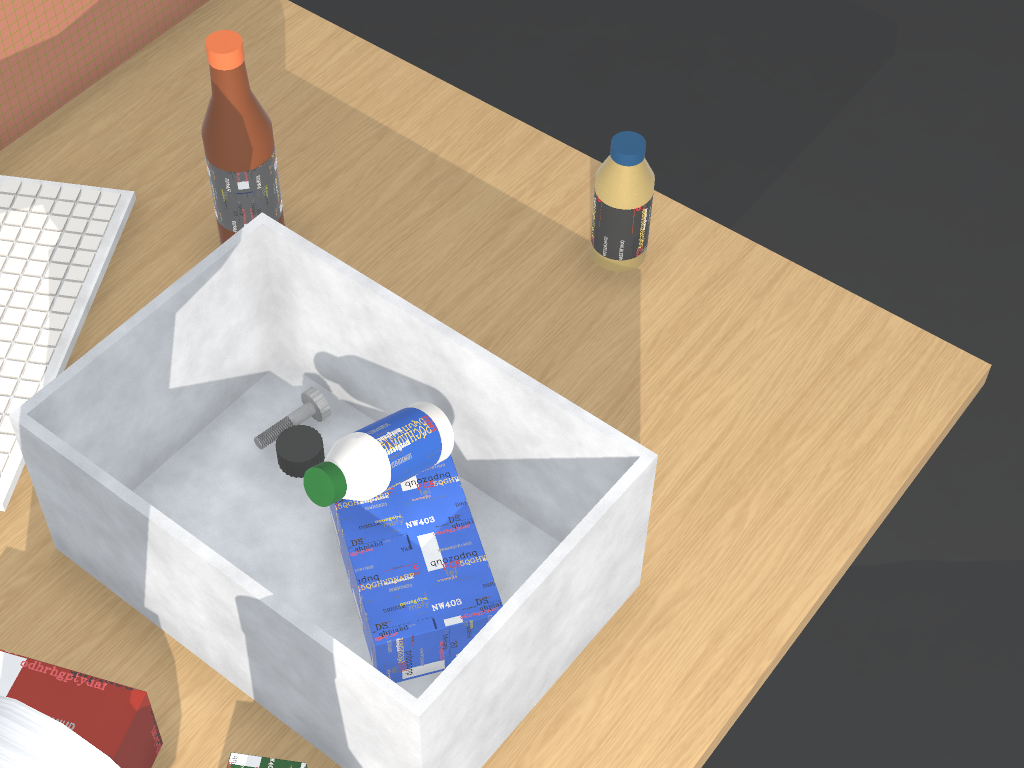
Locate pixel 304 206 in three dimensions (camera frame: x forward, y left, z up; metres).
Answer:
(1.555, 0.194, 0.166)

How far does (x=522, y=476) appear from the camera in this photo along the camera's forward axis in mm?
1292

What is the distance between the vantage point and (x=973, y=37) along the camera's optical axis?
288.4 cm

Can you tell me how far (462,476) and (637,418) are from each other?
0.160 meters

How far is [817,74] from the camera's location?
2.816 m

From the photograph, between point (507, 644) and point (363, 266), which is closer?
point (507, 644)

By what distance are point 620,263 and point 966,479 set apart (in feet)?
3.208

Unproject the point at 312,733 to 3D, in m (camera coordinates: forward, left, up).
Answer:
(1.193, 0.143, -0.250)

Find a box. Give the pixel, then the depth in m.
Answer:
(416, 572), 1.223 m

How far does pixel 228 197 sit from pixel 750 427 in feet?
1.609

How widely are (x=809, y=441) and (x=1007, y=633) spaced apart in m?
0.883

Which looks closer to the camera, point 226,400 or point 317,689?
point 317,689

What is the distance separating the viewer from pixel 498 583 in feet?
4.250

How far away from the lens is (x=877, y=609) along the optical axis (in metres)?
2.156

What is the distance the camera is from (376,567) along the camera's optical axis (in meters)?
1.225

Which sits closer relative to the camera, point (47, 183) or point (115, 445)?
point (115, 445)

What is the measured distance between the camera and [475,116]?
5.370 feet

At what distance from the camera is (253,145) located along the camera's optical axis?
55.22 inches
